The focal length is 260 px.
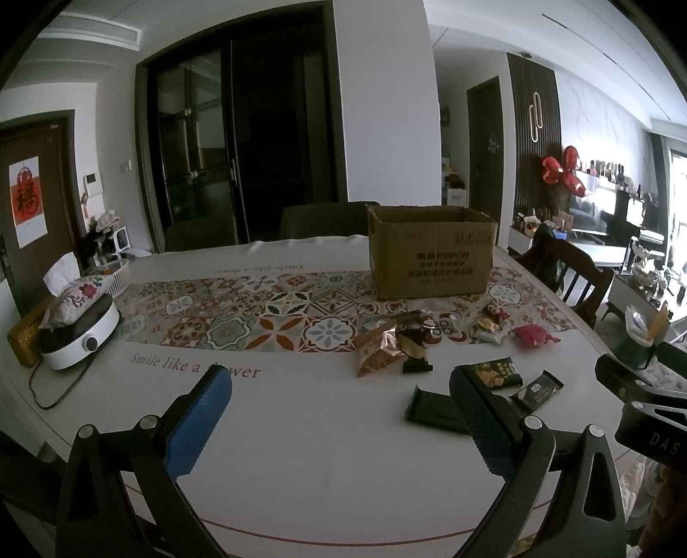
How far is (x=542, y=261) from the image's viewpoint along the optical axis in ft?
2.284

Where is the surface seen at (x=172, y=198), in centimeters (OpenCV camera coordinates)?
(-131.1, -73.1, 166.9)

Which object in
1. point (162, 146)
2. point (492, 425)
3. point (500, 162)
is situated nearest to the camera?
point (492, 425)

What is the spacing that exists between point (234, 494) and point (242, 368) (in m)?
0.191

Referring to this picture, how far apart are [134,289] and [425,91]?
5.813 ft

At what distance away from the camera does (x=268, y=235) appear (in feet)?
6.040

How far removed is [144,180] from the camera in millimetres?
1462

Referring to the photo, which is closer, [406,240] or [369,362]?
[369,362]

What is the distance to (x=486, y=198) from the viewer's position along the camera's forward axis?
279.7 cm

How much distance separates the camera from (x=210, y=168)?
1.581 metres

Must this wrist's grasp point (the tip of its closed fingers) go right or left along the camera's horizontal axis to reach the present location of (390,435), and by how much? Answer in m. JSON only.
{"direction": "right", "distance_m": 0.054}

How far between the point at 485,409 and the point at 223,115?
6.540ft

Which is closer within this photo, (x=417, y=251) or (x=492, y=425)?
(x=492, y=425)

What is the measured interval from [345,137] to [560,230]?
225.1cm

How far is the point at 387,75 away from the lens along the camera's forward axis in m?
1.164

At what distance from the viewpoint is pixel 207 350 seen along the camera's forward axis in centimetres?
39.3

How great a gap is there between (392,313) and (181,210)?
6.421ft

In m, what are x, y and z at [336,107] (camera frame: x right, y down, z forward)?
(-0.025, -1.090, 1.281)

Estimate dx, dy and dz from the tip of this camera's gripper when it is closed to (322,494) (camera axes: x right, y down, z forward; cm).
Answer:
(-1.7, 15.4, 6.2)

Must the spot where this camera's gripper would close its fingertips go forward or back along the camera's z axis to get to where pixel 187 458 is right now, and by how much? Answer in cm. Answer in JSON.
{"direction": "back", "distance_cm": 6.8}

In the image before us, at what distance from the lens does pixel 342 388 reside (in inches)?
12.42

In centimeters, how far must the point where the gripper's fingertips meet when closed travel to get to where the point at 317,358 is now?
24.7

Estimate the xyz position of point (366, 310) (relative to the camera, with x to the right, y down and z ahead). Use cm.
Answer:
(4.5, 3.4, 47.2)

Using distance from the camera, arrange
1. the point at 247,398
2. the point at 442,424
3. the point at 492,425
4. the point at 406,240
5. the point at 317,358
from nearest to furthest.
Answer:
1. the point at 492,425
2. the point at 442,424
3. the point at 247,398
4. the point at 317,358
5. the point at 406,240

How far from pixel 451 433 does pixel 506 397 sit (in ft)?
0.309

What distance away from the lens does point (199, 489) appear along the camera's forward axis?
7.24 inches

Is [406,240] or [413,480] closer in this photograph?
[413,480]
